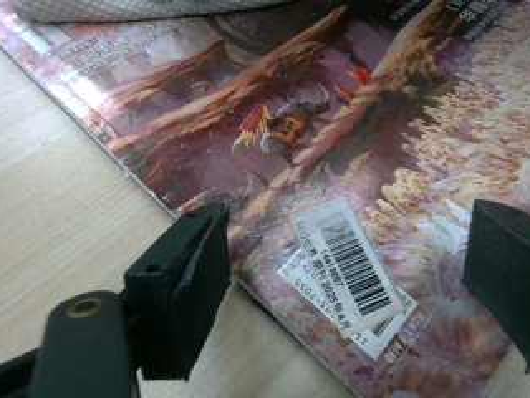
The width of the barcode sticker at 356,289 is 1.9 centimetres.
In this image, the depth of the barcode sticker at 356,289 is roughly 10.0 centimetres.
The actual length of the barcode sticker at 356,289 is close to 3.8 centimetres.
